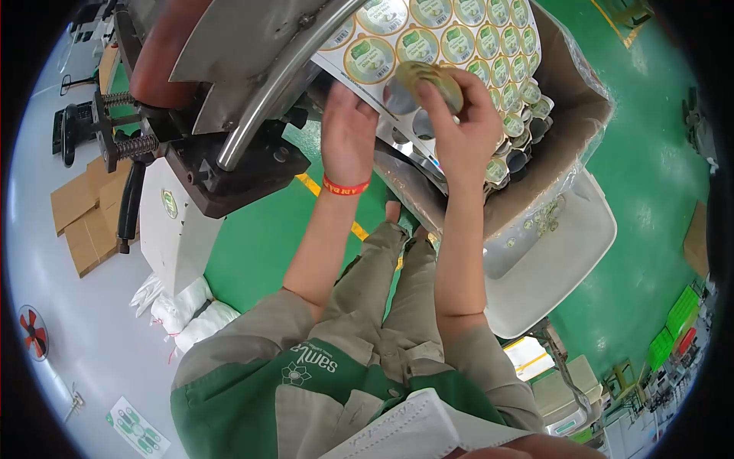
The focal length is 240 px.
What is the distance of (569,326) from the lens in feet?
3.63

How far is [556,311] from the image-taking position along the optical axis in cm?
117.8

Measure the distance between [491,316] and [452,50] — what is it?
1.10 m

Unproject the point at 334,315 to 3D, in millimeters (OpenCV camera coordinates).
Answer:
(-73, 200, 519)

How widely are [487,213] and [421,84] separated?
1.376 feet

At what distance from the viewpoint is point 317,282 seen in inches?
12.87

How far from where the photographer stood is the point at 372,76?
8.51 inches

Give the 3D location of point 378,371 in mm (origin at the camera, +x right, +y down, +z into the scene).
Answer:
(16, 177, 255)

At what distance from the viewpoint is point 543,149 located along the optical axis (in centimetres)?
45.9

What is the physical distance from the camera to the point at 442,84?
0.17 metres

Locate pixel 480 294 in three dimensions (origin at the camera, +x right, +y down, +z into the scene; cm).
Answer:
(16.8, 9.6, 30.8)

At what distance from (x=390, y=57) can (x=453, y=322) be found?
38.3 centimetres

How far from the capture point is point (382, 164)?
0.46m

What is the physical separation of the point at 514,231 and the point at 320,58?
1210 millimetres

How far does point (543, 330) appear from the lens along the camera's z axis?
1.02 meters

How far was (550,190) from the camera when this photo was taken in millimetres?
366
